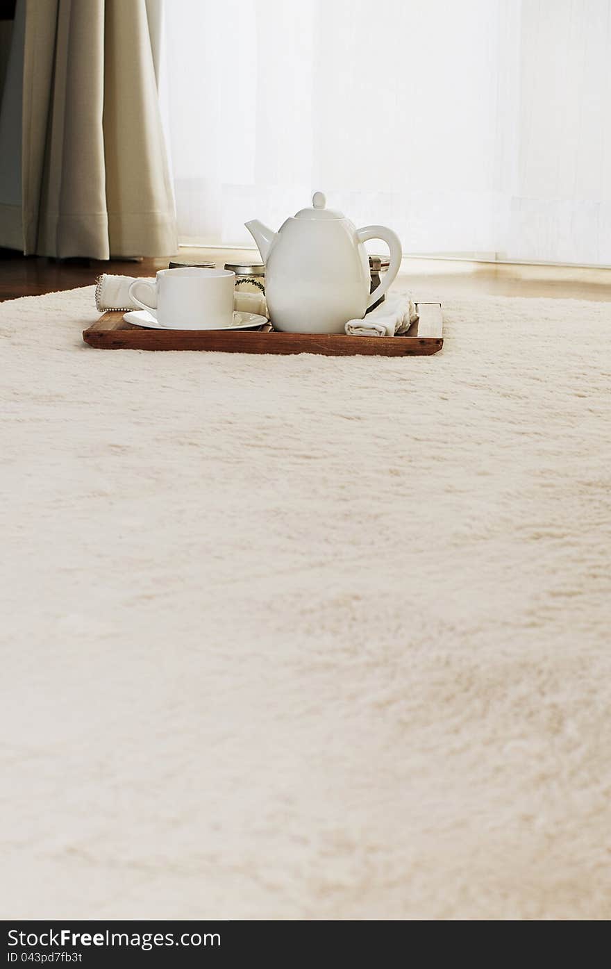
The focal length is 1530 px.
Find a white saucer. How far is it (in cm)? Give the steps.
Position in the image: (155, 325)
Endpoints: (123, 318), (266, 321)
Span in pixels = √((266 - 123)² + (321 - 318)²) = 143 px
Real span ≈ 15.2 cm
Distance = focal length × real span / span in pixels = 1530 × 15.2 / 143 = 162.6 cm
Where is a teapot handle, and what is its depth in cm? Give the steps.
Position in the image: (393, 257)
Endpoints: (380, 297), (382, 226)
Span in pixels = √((382 - 380)² + (297 - 226)²) = 71 px
Real span ≈ 7.5 cm
Distance = focal length × real span / span in pixels = 1530 × 7.5 / 71 = 161.6 cm
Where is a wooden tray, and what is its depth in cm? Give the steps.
Position in the image: (269, 340)
Endpoints: (82, 337), (443, 340)
Span in pixels = √((443 - 82)² + (340 - 337)²) = 361 px
Real span ≈ 36.9 cm
Distance = focal length × real span / span in pixels = 1530 × 36.9 / 361 = 156.4 cm
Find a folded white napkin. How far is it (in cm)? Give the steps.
Position in the image: (121, 296)
Endpoints: (96, 290), (266, 303)
Span in pixels = √((266 - 96)² + (303 - 290)²) = 170 px
Real span ≈ 18.7 cm
Distance = focal length × real span / span in pixels = 1530 × 18.7 / 170 = 168.3 cm
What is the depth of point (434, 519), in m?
1.12
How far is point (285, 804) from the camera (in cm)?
87.8
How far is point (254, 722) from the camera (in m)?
0.92
